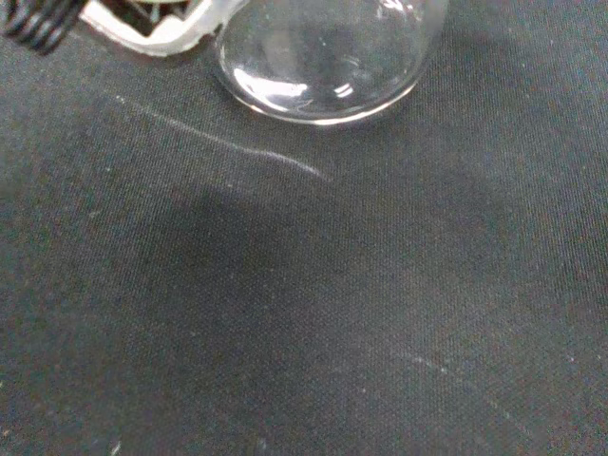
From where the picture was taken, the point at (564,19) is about 7.2 inches away.
